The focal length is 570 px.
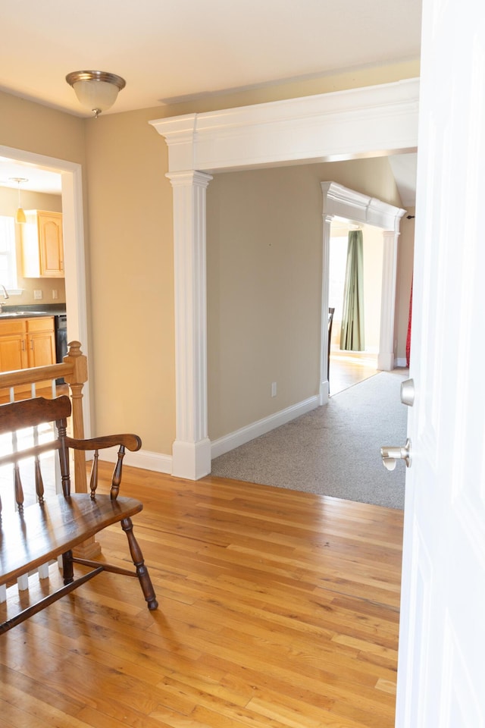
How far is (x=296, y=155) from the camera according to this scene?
327cm

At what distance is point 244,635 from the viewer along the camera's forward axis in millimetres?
2227

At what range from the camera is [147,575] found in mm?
2404

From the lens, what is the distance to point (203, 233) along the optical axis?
380cm

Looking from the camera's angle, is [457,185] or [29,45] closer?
[457,185]

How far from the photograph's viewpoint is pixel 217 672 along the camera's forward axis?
2014 millimetres

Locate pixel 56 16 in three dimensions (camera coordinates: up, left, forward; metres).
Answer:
(1.53, 0.82, 2.52)

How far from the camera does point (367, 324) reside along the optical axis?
10.3 meters

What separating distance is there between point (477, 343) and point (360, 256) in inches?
376

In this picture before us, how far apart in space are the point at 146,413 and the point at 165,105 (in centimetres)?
209

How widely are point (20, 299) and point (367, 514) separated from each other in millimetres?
5608

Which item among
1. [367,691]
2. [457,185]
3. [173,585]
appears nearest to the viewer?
[457,185]

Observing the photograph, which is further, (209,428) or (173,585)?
(209,428)

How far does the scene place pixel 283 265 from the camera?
5.21 m

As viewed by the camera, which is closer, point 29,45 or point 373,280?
point 29,45

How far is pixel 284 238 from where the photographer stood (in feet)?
17.0

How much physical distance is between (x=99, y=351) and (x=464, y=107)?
3.76 m

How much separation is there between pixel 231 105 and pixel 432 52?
2.75m

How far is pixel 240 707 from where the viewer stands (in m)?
1.85

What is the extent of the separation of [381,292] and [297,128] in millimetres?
6231

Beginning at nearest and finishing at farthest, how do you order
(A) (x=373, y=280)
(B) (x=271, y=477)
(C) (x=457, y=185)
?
(C) (x=457, y=185)
(B) (x=271, y=477)
(A) (x=373, y=280)

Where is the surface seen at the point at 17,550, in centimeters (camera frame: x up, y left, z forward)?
(-63, 77, 196)

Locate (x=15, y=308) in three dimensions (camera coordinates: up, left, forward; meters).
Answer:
(0.70, 2.84, 7.18)
